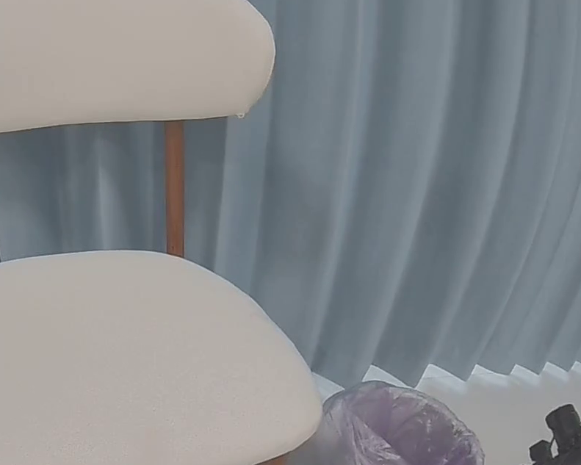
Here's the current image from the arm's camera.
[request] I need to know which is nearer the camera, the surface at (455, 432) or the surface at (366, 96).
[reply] Should be the surface at (455, 432).
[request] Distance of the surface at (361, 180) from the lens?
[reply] About 0.81 meters.
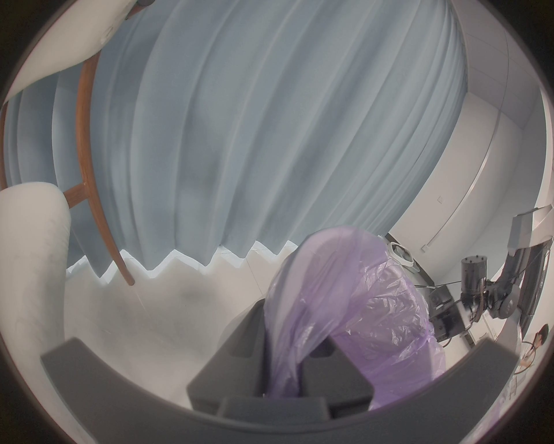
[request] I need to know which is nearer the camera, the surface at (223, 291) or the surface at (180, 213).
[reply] Should be the surface at (180, 213).
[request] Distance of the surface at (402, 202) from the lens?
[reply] About 1.33 meters.
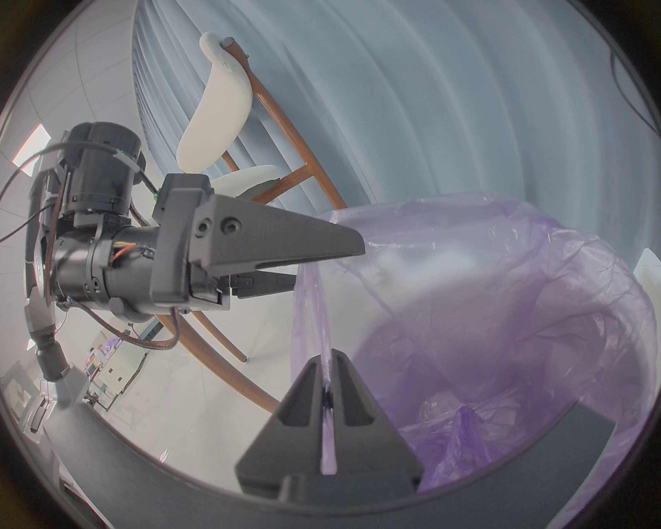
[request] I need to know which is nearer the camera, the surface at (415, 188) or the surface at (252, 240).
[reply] Should be the surface at (252, 240).
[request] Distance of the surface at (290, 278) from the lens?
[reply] About 0.16 meters.
